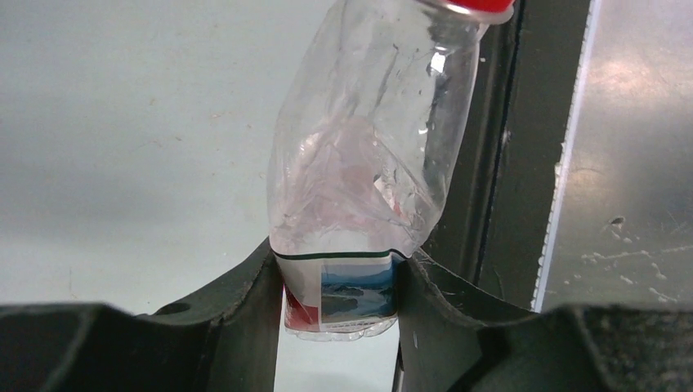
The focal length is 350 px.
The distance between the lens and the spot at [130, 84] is 11.6 inches.
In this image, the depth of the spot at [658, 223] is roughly 13.2 inches.
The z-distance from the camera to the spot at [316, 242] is 4.1 inches.
